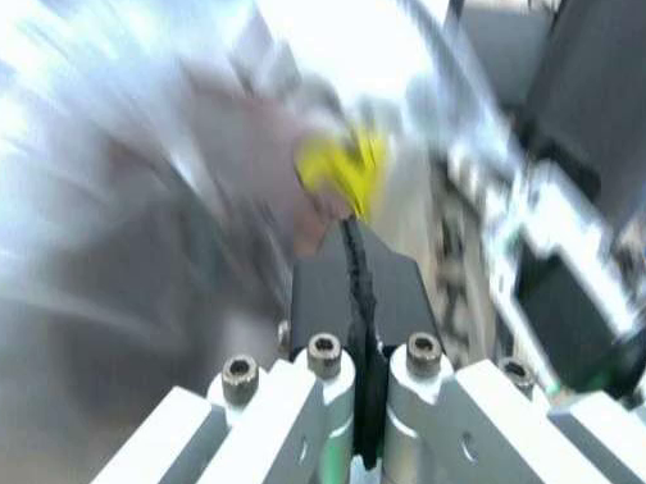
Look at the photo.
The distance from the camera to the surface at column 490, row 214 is 18.2 cm.
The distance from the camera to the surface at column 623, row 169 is 63.5 cm.
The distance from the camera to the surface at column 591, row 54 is 60.8 cm.
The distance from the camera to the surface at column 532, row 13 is 129.5 cm.
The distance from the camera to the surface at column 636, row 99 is 59.0 cm.
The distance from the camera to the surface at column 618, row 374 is 15.8 cm.
